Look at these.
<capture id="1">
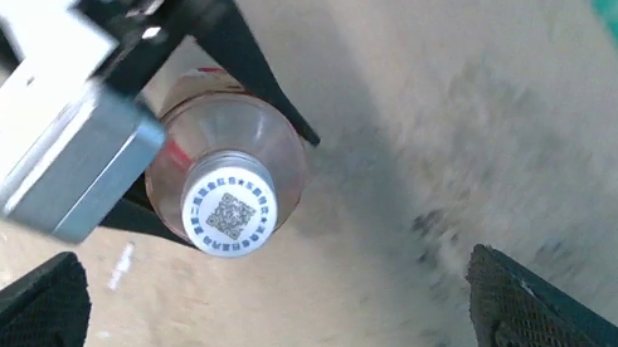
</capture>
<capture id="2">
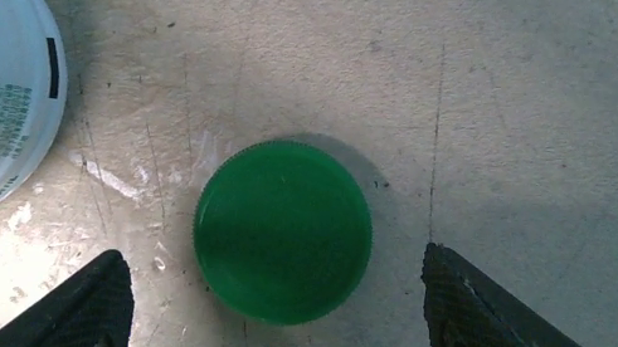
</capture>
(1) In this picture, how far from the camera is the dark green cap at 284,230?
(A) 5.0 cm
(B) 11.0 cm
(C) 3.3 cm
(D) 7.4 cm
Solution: B
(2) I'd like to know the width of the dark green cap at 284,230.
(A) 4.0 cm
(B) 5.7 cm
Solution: A
